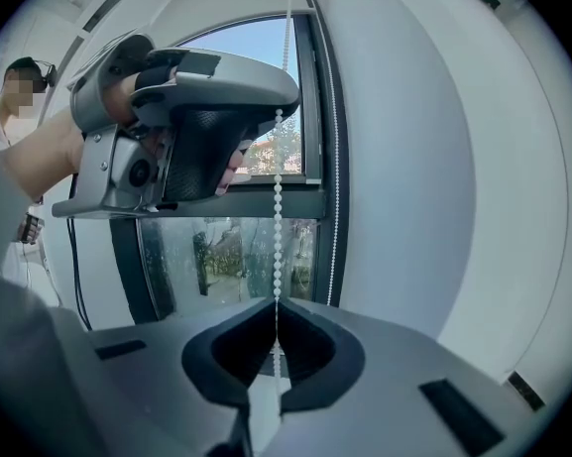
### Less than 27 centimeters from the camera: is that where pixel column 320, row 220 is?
no

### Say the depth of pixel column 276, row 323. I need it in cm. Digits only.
9.8

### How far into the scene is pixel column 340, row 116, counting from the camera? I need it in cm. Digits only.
24.0

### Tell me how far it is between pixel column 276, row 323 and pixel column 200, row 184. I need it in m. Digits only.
0.116

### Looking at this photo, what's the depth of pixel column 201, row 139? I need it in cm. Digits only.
8.8

